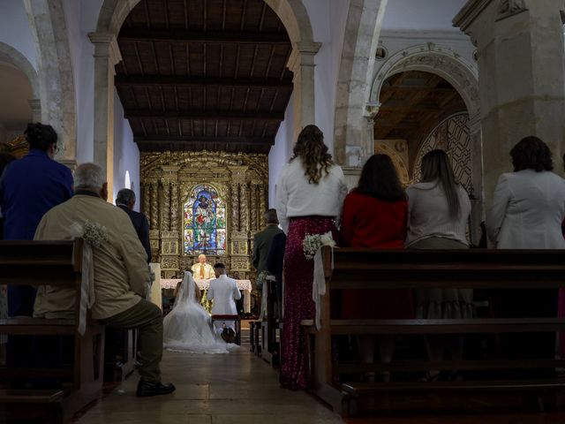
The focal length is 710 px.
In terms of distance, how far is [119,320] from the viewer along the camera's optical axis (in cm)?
411

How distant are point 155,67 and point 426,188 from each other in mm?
11636

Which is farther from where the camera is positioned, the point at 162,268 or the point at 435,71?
the point at 162,268

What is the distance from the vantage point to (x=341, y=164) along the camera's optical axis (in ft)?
35.5

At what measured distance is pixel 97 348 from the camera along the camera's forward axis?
14.4 feet

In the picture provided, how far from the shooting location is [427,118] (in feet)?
65.3

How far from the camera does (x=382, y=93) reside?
17.7 m

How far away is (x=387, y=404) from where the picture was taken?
12.5 feet

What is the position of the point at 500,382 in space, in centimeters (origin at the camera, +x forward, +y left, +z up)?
(363, -111, -87)

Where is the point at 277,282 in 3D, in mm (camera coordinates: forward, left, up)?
(6492, 44, -641)

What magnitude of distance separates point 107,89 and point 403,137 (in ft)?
42.2

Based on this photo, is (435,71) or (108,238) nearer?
(108,238)

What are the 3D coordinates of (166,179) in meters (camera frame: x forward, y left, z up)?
(23.08, 3.77, 1.05)

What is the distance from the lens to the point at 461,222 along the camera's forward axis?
4.57m

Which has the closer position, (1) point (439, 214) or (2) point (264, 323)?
(1) point (439, 214)

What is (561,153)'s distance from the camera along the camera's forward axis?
524 centimetres

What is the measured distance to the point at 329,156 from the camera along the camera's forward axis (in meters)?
4.74

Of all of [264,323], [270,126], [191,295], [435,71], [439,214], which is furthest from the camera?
[270,126]

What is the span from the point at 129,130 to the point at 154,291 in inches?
340

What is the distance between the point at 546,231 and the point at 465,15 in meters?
2.31

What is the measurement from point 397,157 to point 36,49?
1378 centimetres

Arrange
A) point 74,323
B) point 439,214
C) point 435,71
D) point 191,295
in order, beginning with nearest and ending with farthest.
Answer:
point 74,323 → point 439,214 → point 191,295 → point 435,71

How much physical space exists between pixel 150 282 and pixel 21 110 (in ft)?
46.6
